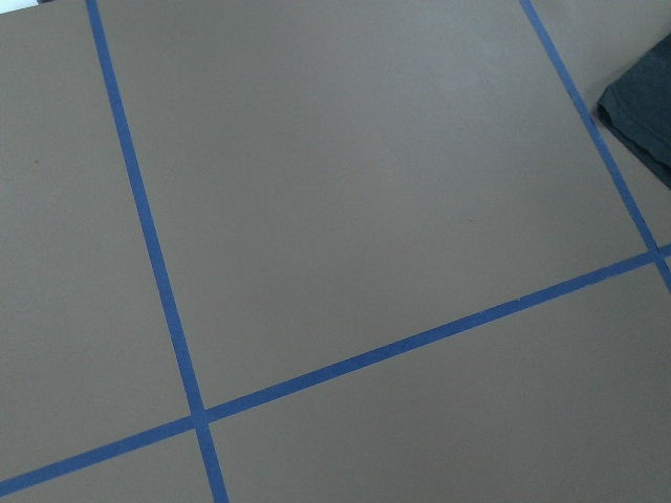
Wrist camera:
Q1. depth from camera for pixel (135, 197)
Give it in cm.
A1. 40.8 centimetres.

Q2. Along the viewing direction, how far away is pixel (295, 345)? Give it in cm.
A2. 38.5 centimetres.

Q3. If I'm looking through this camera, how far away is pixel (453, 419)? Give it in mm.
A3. 379 millimetres.

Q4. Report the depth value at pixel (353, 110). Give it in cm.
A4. 44.0 centimetres.

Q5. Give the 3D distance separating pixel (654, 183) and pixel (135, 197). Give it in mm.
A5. 457 millimetres.

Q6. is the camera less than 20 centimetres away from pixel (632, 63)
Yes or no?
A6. No.

